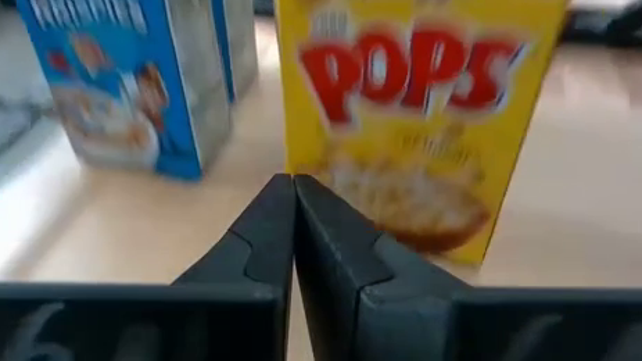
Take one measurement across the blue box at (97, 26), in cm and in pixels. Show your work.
Physical size ≈ 7.9 cm
Edge pixels: (31, 37), (209, 9)
Apparent size = √((209 − 31)² + (37 − 9)²) = 180 px
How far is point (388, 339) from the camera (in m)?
0.051
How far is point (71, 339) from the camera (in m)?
0.036
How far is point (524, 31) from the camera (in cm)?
11.4
